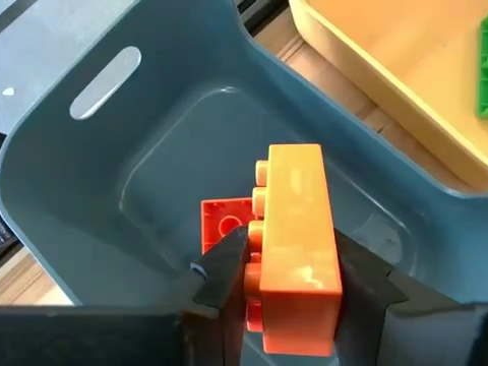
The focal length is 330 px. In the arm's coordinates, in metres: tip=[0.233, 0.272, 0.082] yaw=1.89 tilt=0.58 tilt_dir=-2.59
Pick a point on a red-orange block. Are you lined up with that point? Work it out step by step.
Red-orange block: at (296, 218)
Spot straight below the gripper: (286, 243)
Offset right in the picture ≈ 0.004 m
Offset up in the picture ≈ 0.006 m
Picture right, in the arm's axes = (cos(yaw), sin(yaw)) = (cos(1.89), sin(1.89)) = (-0.314, 0.949)
Picture up, in the arm's axes = (-sin(yaw), cos(yaw)) = (-0.949, -0.314)
Move = offset right × picture right + offset up × picture up = 0.004 × (-0.314, 0.949) + 0.006 × (-0.949, -0.314) = (-0.007, 0.002) m
New position = tip + move = (0.233, 0.272) + (-0.007, 0.002) = (0.226, 0.274) m
Distance to move = √((-0.007)² + 0.002²) = 0.007 m
Lined up (within 0.02 m)? 0.007 < 0.02, so yes
